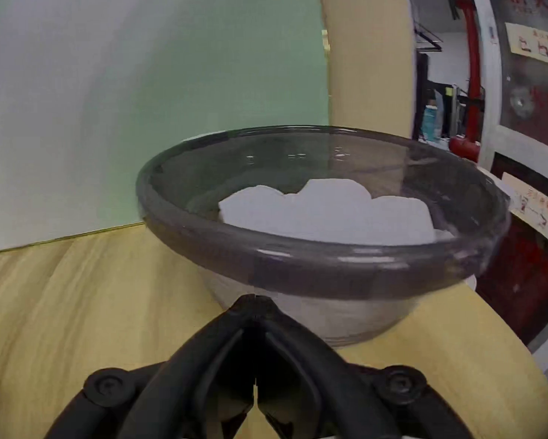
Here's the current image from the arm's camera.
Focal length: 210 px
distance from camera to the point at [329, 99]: 15.2 in
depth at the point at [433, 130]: 40.2 in
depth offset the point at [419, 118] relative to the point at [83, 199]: 18.7 in
